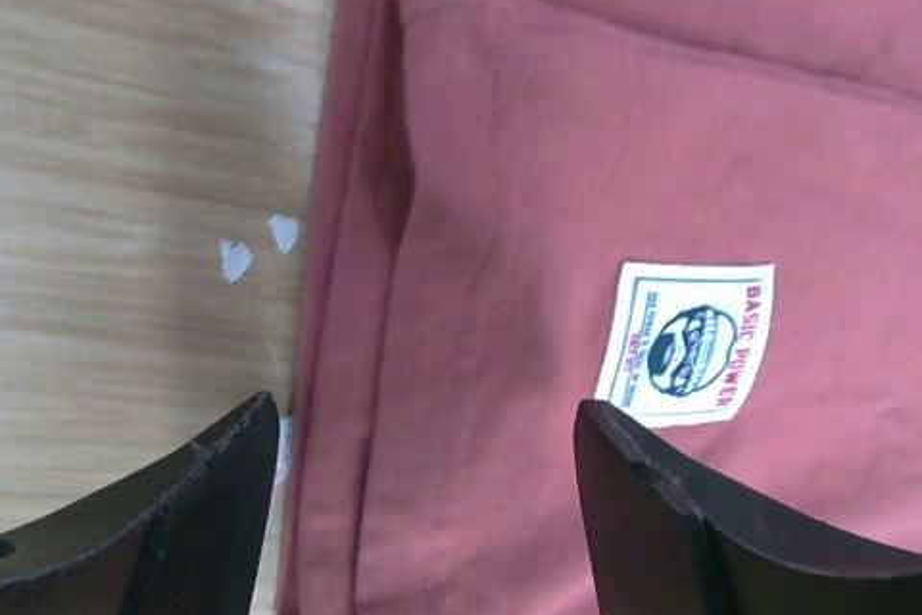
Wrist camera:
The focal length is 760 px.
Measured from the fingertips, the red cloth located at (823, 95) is 11.3 centimetres away.
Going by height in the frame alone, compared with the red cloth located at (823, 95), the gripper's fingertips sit lower.
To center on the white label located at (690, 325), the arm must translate right.
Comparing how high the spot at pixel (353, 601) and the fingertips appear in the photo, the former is lower.
